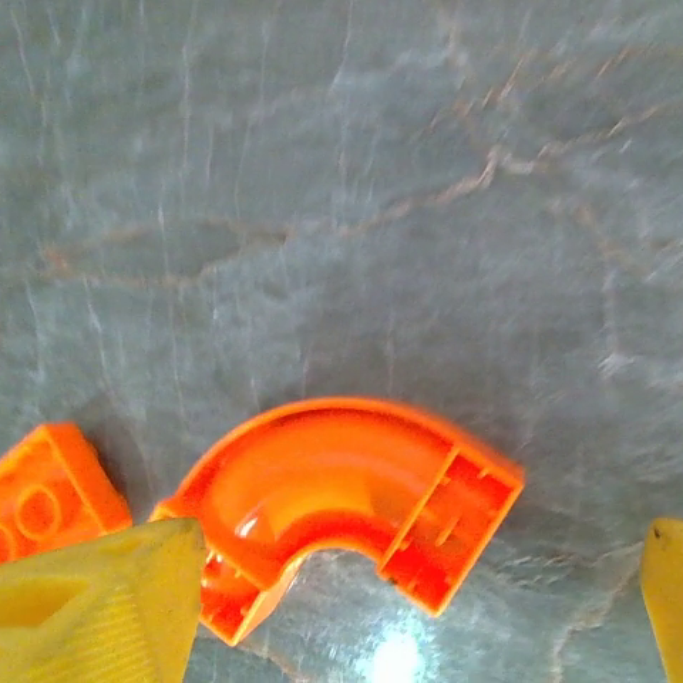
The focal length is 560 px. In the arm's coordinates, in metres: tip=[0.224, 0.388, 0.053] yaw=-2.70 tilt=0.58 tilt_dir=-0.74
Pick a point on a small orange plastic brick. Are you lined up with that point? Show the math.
Small orange plastic brick: pixel (380, 480)
Spot straight below the gripper: (447, 519)
Offset right in the image ≈ -0.014 m
Offset up in the image ≈ 0.007 m
Image right, in the arm's axes = (cos(yaw), sin(yaw)) = (cos(-2.70), sin(-2.70)) = (-0.904, -0.427)
Image up, in the arm's axes = (-sin(yaw), cos(yaw)) = (0.427, -0.904)
Move = offset right × image right + offset up × image up = -0.014 × (-0.904, -0.427) + 0.007 × (0.427, -0.904) = (0.016, 0.000) m
New position = tip + move = (0.224, 0.388) + (0.016, 0.000) = (0.240, 0.388) m
Length of the move = √(0.016² + 0.000²) = 0.016 m
Lined up (within 0.02 m)? 0.016 < 0.02, so yes
